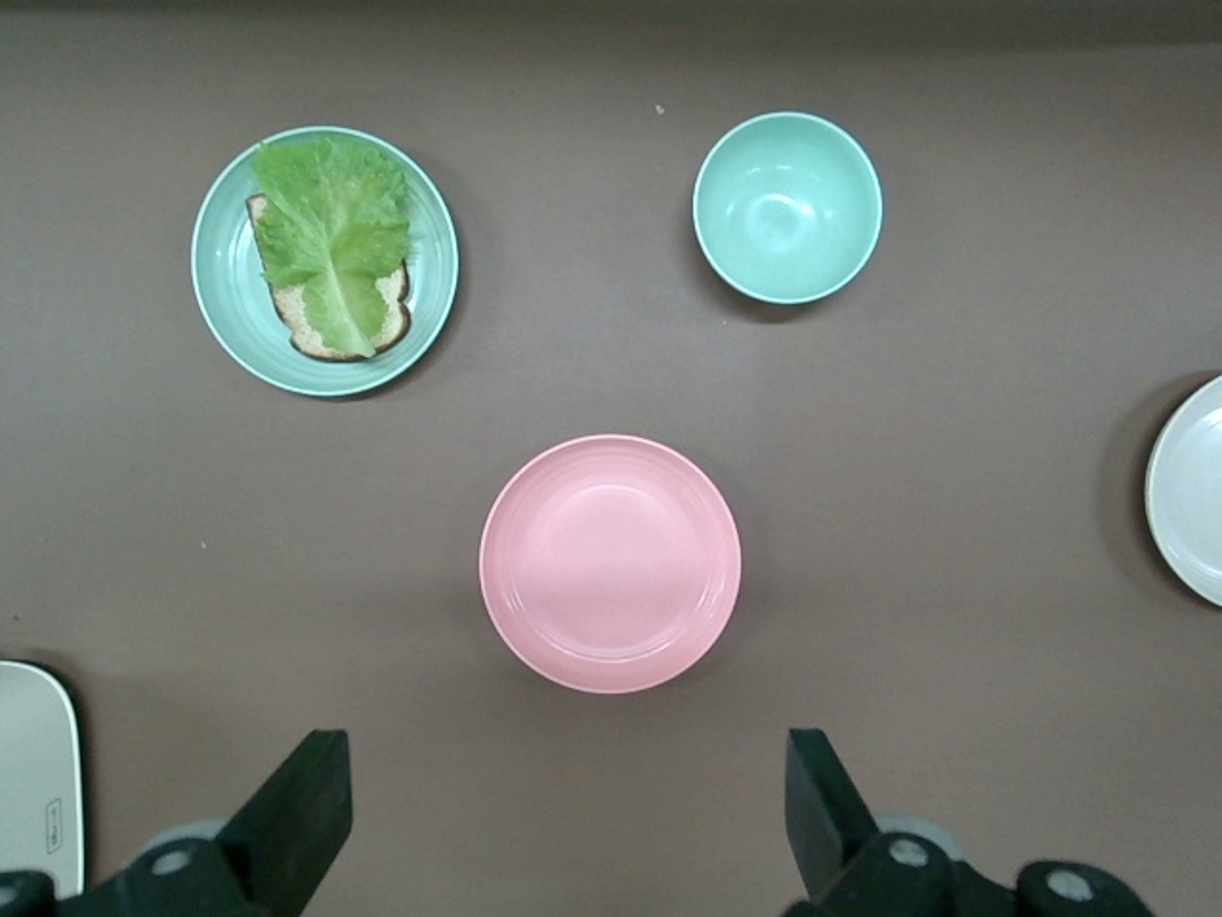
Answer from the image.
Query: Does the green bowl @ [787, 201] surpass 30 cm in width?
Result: nope
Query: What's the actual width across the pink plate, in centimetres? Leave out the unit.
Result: 19.6
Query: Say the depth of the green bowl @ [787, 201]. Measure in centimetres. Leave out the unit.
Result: 56.0
